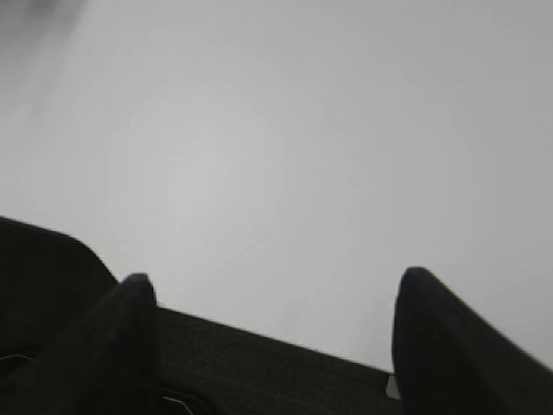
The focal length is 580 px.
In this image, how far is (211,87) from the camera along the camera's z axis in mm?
353

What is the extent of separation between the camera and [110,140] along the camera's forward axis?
0.344 metres

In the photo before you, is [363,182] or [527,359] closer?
[527,359]

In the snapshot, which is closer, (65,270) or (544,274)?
(544,274)

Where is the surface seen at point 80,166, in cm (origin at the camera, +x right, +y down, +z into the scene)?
(-11.4, -2.4, 34.0)

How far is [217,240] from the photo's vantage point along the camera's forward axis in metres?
0.324

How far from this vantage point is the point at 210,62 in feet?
1.174

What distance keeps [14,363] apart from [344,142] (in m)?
0.786

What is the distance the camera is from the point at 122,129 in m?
0.346

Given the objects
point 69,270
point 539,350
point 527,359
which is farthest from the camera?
point 69,270

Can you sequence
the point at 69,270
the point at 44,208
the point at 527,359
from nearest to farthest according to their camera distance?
the point at 527,359
the point at 44,208
the point at 69,270

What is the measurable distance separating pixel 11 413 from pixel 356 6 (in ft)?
1.120

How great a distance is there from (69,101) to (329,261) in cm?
18.3

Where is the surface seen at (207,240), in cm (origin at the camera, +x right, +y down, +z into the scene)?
(-3.9, 1.8, 32.4)

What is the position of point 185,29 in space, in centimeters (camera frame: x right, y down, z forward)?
(-5.7, -11.2, 36.5)

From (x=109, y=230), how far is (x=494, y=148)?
22.4cm

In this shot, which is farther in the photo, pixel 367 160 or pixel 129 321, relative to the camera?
pixel 367 160

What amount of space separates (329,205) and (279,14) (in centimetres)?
13.0

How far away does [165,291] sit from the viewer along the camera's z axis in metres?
0.317

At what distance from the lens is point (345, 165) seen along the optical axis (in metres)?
0.335

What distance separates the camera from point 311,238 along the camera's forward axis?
1.058ft

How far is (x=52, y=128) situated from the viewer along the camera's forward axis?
347mm

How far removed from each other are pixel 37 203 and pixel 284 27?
181 mm
